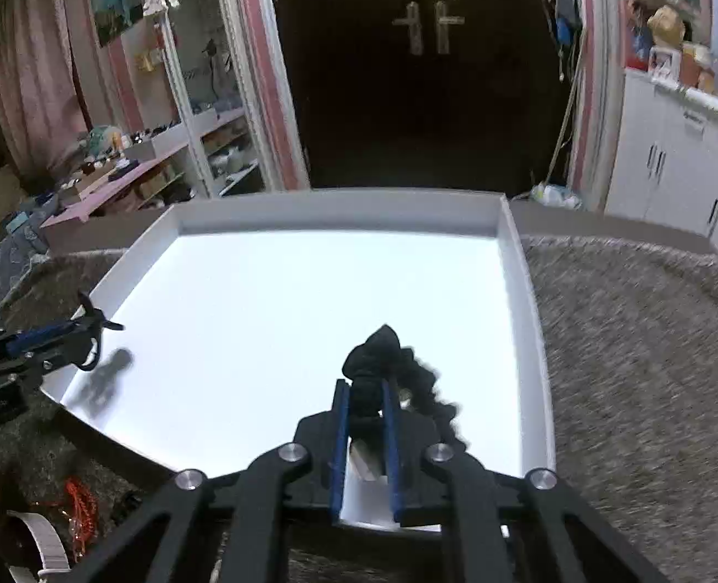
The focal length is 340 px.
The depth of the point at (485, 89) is 132.1 cm.
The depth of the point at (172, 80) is 122.9 cm.
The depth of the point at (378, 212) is 28.5 cm.
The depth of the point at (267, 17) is 119.3 cm.
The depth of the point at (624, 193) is 102.7 cm.
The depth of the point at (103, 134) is 142.1 cm.
